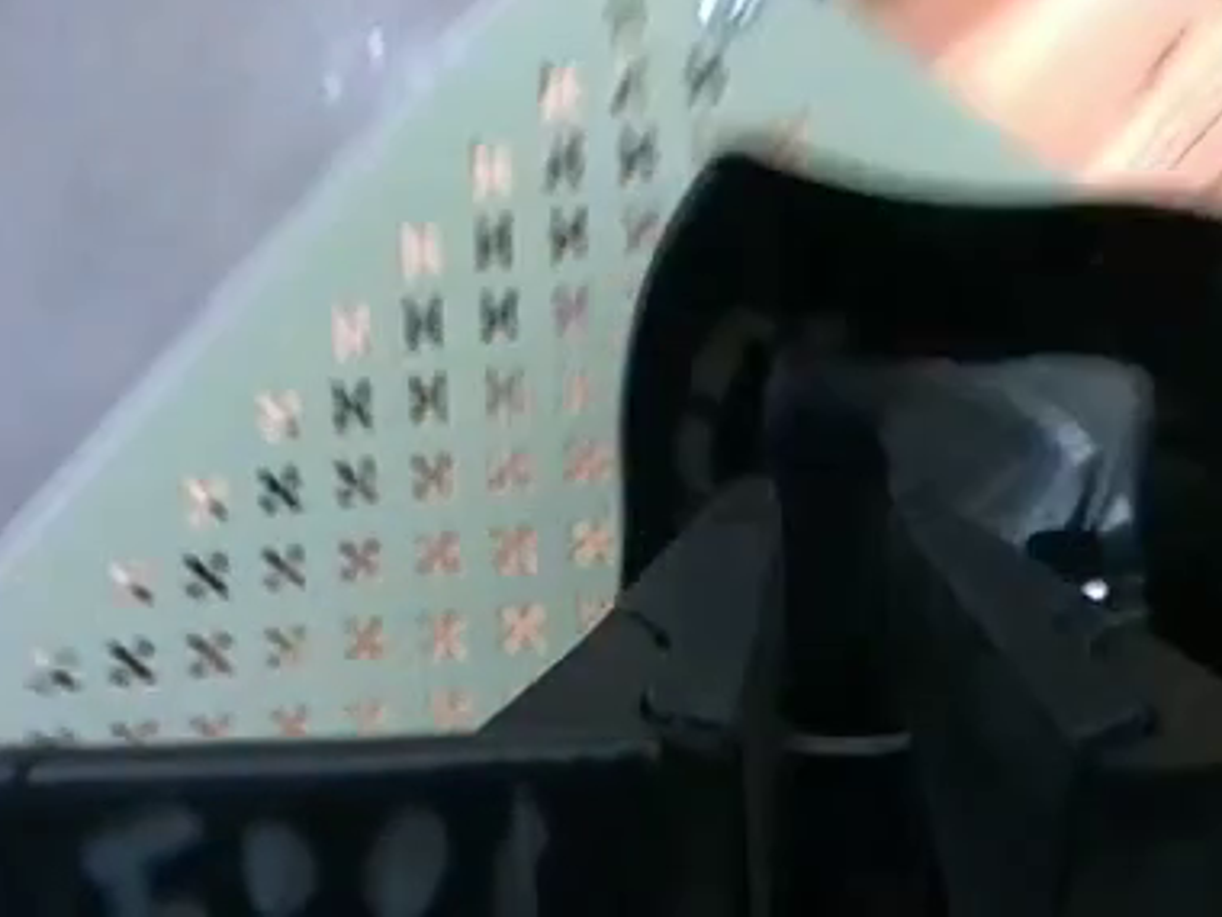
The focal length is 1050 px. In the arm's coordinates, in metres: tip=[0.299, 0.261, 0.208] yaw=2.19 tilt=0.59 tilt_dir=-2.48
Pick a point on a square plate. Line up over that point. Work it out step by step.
Square plate: pixel (1004, 468)
Where the gripper would land: (808, 575)
Error right in the picture ≈ 0.021 m
Error up in the picture ≈ 0.009 m
Picture right, in the arm's axes = (cos(yaw), sin(yaw)) = (cos(2.19), sin(2.19)) = (-0.580, 0.814)
Picture up, in the arm's axes = (-sin(yaw), cos(yaw)) = (-0.814, -0.580)
Move = error right * picture right + error up * picture up = 0.021 * (-0.580, 0.814) + 0.009 * (-0.814, -0.580) = (-0.020, 0.012) m
Target = tip + move = (0.299, 0.261) + (-0.020, 0.012) = (0.279, 0.273) m
Distance to move = sqrt((-0.020)^2 + 0.012^2) = 0.023 m
Lined up before the move (within 0.02 m)? 0.023 >= 0.02, so no
